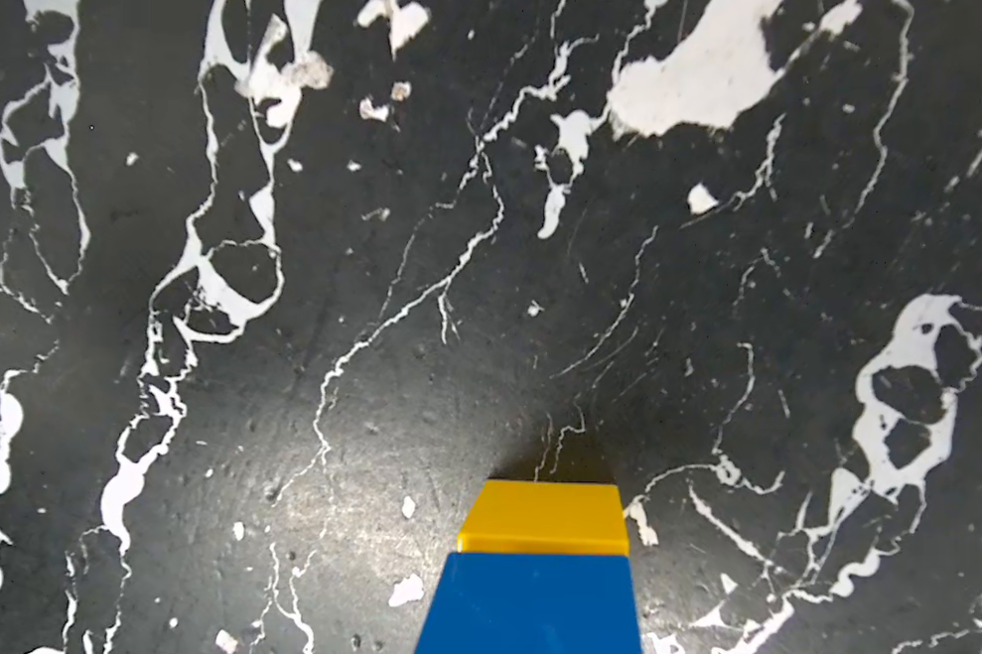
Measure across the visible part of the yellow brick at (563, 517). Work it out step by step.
Physical size ≈ 3.1 cm
Edges: (468, 516), (624, 519)
Apparent size = √((624 - 468)² + (519 - 516)²) = 156 px
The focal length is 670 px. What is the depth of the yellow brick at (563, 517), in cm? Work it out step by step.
Distance = focal length · physical size / apparent size = 670 · 3.1 / 156 = 13.3 cm
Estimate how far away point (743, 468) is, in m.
0.154
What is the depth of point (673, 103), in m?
0.144
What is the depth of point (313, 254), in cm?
15.4
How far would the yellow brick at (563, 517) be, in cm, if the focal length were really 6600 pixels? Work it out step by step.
Distance = focal length · physical size / apparent size = 6600 · 3.1 / 156 = 131.2 cm
